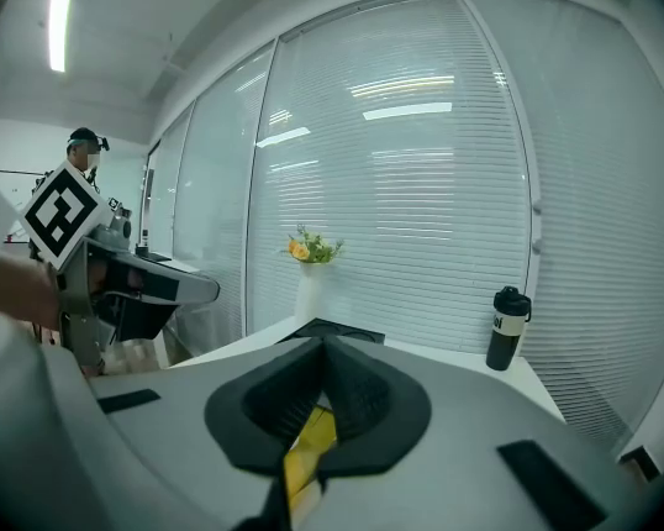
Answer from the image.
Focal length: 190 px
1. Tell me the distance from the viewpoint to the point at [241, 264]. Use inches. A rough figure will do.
34 in.
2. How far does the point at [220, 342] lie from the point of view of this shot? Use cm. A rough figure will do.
106 cm.
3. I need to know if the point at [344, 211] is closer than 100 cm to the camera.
Yes.
